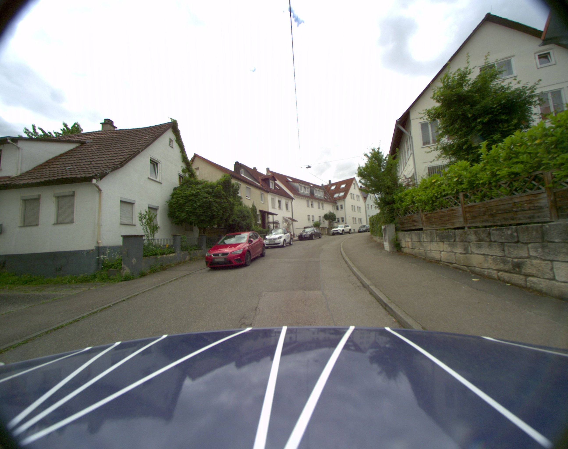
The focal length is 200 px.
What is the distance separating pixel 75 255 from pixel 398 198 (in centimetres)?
1266

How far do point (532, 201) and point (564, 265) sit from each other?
129 cm

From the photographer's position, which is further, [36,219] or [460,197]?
[36,219]

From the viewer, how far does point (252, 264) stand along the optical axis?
369 inches

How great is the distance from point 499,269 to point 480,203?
160 centimetres

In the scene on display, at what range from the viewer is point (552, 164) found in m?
3.21

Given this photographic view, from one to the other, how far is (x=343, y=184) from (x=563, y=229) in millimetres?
46131

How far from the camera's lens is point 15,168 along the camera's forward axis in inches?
343

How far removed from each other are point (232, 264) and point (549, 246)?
24.9 ft

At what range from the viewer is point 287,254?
37.5 ft

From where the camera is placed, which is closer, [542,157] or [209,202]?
[542,157]

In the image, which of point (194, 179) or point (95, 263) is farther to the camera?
point (194, 179)

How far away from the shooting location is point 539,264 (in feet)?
10.2

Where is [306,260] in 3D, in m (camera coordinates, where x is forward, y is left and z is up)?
(9.41, -0.99, -1.60)

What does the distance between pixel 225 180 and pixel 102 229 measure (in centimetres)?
654

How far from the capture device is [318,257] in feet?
32.7

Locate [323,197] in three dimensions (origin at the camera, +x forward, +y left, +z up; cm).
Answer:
(4131, -790, 596)

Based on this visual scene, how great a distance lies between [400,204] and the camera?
8172 millimetres

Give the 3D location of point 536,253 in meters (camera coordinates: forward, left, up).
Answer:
(3.16, -3.98, -0.43)

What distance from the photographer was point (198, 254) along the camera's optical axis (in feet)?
37.4

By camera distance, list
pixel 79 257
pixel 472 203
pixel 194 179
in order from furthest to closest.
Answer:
pixel 194 179
pixel 79 257
pixel 472 203

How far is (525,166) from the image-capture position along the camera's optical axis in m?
3.58

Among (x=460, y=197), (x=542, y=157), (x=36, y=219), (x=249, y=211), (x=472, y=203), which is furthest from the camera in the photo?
(x=249, y=211)
